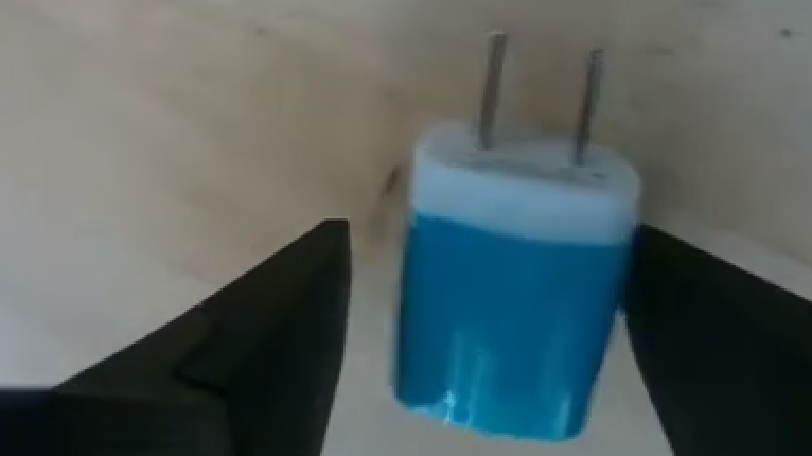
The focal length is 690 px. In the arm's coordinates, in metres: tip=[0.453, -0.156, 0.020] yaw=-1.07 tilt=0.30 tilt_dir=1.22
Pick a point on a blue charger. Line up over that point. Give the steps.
Blue charger: pixel (524, 204)
Spot straight below the gripper: (487, 249)
Gap right in the picture ≈ 0.007 m
Gap up in the picture ≈ 0.013 m
Picture right, in the arm's axes = (cos(yaw), sin(yaw)) = (cos(-1.07), sin(-1.07)) = (0.480, -0.877)
Picture up, in the arm's axes = (-sin(yaw), cos(yaw)) = (0.877, 0.480)
Move = gap right × picture right + gap up × picture up = 0.007 × (0.480, -0.877) + 0.013 × (0.877, 0.480) = (0.015, 0.000) m
Goal = tip + move = (0.453, -0.156) + (0.015, 0.000) = (0.468, -0.156) m
Distance to move = √(0.015² + 0.000²) = 0.015 m
Already lined up (within 0.02 m)? 0.015 < 0.02, so yes
